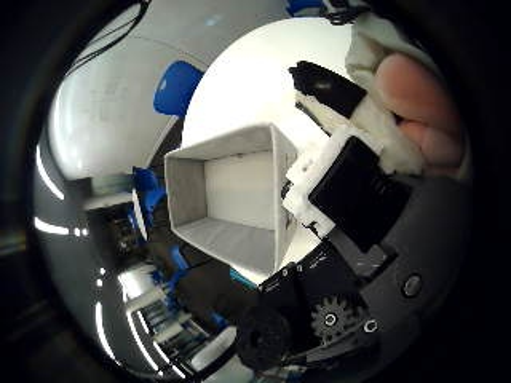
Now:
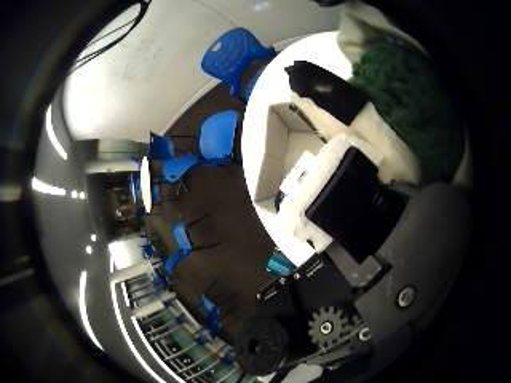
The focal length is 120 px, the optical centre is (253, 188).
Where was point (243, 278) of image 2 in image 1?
[243, 287]
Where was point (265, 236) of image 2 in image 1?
hidden
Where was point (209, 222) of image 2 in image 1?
hidden
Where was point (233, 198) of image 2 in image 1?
hidden
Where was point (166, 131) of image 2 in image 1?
[149, 163]
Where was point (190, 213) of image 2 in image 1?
hidden
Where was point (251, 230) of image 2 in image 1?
hidden
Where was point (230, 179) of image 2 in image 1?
hidden
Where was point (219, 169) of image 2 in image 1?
hidden
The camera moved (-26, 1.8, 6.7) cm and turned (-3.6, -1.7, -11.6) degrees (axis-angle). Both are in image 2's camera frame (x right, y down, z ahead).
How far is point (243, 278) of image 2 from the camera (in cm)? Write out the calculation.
Same point in image 1: (243, 287)
Lens distortion: too large to triangulate
Estimated depth ≈ 164.9 cm
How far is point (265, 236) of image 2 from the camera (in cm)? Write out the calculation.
Same point in image 1: hidden, so can't triangulate
Estimated depth ≈ 139.7 cm
